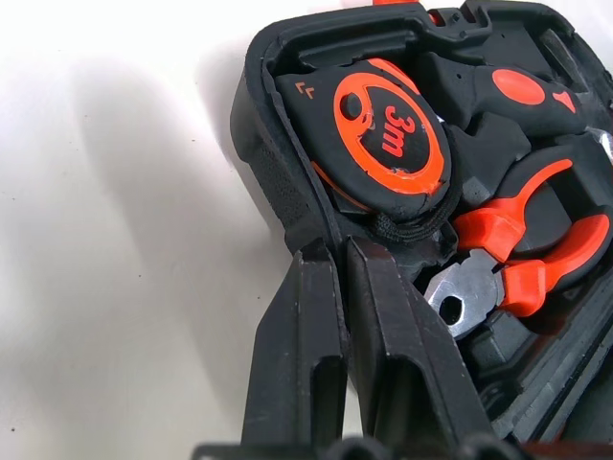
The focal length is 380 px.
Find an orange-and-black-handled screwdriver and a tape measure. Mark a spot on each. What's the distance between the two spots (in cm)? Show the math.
Orange-and-black-handled screwdriver: pixel (461, 91), depth ≈ 14.3 cm
Tape measure: pixel (374, 139), depth ≈ 11.1 cm
Difference across the image ≈ 4.7 cm
Depth difference = 14.3 − 11.1 = 3.2 cm
Distance = √(difference across the image² + depth difference²) = √(4.7² + 3.2²) = 5.7 cm
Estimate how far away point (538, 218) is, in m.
0.145
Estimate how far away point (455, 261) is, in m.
0.120
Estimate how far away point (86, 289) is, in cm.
9.4
